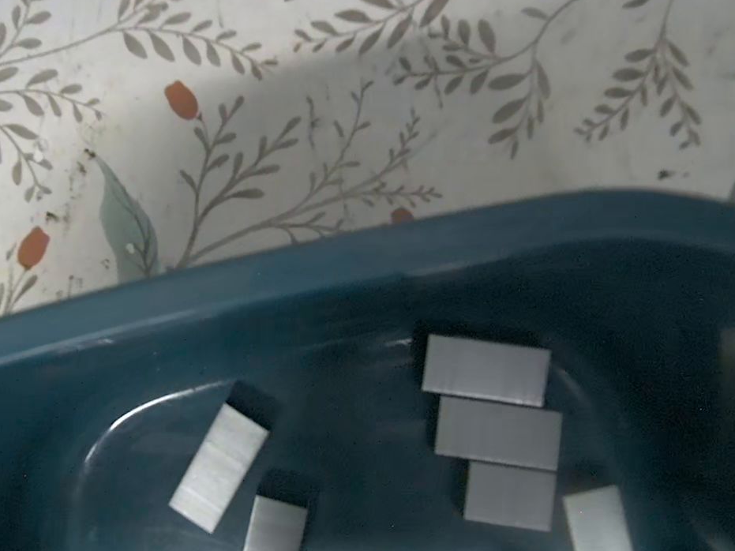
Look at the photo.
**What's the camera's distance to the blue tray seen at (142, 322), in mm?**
Maybe 61 millimeters.

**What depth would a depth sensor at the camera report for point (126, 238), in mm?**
About 125 millimeters.

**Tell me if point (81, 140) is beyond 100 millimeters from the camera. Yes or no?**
yes

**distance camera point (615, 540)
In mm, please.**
It's roughly 124 millimeters from the lens.

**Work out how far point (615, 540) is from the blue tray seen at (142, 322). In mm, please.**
About 115 millimeters, straight-line.

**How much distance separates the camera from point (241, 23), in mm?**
About 130 millimeters.

